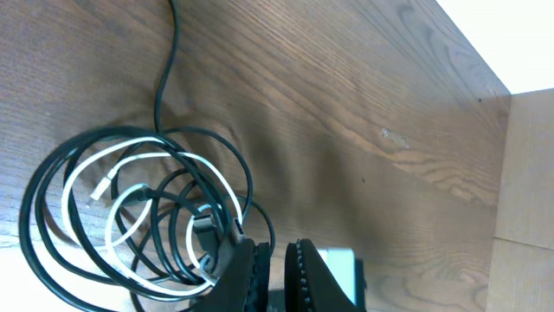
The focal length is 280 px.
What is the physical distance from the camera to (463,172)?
0.63 meters

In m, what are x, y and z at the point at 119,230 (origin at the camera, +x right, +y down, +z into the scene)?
(-0.139, 0.065, 0.243)

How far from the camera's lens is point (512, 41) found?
23.92 inches

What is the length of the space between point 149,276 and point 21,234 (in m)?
0.10

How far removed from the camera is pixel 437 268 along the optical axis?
22.34 inches

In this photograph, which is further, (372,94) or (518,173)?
(518,173)

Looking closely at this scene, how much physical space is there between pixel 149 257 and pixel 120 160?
93mm

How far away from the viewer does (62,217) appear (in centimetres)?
22.1

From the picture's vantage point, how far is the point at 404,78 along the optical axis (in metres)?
0.49

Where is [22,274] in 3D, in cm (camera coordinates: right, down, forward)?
(-19.1, 8.8, 20.8)

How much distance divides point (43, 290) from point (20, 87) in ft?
0.51

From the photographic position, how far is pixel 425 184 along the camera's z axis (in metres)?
0.53

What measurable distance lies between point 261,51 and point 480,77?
0.63 m

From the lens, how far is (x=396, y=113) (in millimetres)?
477

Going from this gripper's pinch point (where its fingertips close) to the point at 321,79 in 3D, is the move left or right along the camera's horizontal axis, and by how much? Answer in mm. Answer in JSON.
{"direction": "right", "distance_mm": 58}

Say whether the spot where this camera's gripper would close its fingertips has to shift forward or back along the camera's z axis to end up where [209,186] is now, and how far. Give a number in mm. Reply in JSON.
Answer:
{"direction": "forward", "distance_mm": 162}

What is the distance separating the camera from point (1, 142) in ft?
0.66

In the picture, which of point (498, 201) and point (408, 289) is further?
point (498, 201)

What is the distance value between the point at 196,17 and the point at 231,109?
0.10 metres

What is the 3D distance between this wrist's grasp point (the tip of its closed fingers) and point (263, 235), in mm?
241

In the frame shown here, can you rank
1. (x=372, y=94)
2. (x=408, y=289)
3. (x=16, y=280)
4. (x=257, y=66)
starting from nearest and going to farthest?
(x=16, y=280), (x=257, y=66), (x=372, y=94), (x=408, y=289)

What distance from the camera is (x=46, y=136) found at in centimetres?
21.4

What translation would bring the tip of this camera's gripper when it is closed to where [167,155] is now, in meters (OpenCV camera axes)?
(-0.103, -0.034, 0.168)

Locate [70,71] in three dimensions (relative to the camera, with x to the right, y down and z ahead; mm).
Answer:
(-167, -68, 223)

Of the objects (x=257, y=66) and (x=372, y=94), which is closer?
(x=257, y=66)

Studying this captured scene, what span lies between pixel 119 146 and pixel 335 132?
26.7cm

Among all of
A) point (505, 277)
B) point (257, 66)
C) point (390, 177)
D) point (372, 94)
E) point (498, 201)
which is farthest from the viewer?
point (498, 201)
